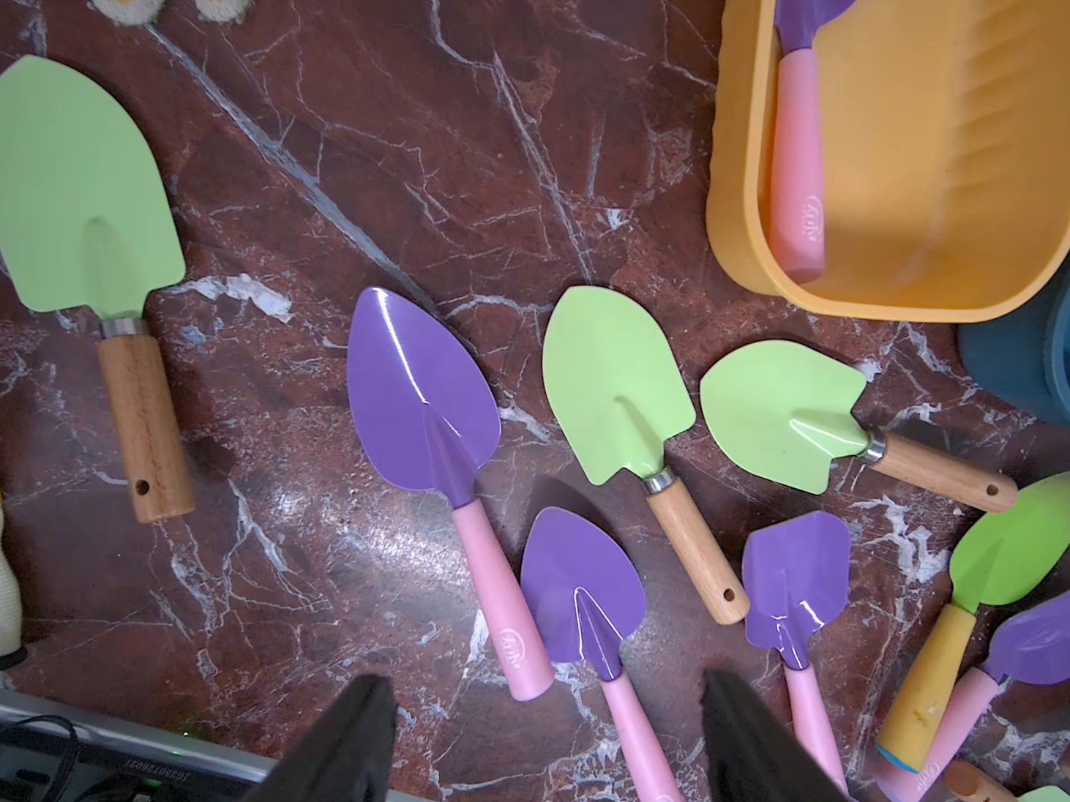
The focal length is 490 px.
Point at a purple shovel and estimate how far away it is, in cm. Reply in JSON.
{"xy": [418, 390], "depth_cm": 25.3}
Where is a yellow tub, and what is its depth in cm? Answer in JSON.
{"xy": [965, 72], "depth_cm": 26.1}
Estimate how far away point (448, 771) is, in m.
0.31
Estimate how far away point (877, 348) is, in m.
0.29
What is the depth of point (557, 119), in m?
0.24
